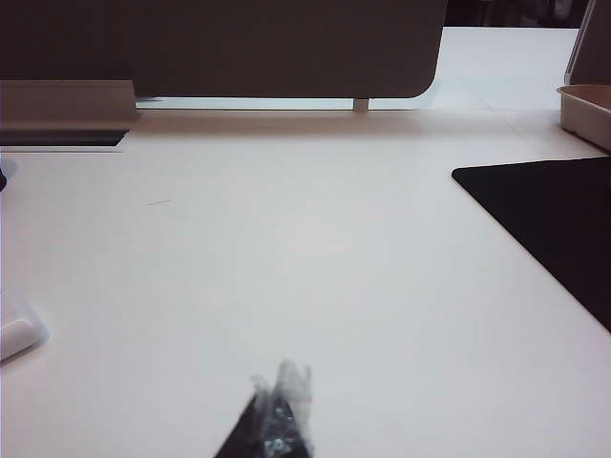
What advance is still needed to bring the fingertips level with the case seen at (18, 335)? Reply in plain English.
Along where the gripper points, the separation between its tips and the case seen at (18, 335) is 12.4cm.

To center the gripper on the case seen at (18, 335), go left or right? Reply in plain English.
To bring the tool in line with the case seen at (18, 335), nudge it left.

